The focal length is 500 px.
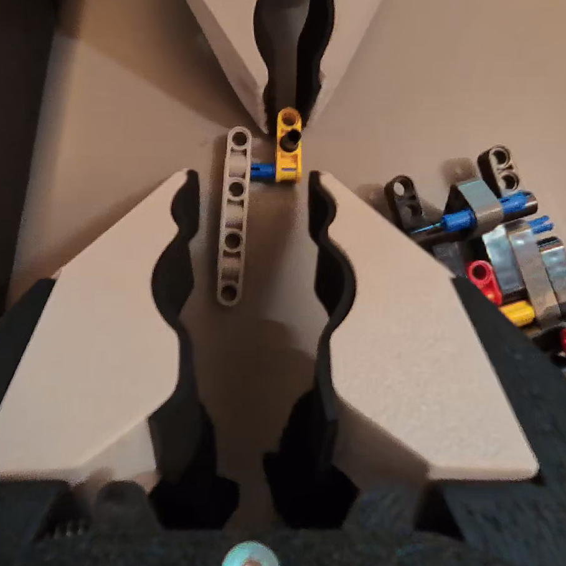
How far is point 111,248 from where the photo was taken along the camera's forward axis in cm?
10.0

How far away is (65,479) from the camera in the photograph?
64mm

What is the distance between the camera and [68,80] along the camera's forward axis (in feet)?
0.50

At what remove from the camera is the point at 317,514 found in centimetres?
16.3

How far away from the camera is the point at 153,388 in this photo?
74mm

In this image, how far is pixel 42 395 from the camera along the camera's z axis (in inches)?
2.85

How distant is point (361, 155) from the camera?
0.17 m

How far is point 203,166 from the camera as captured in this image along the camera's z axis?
0.521ft

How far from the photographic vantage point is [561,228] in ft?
0.57
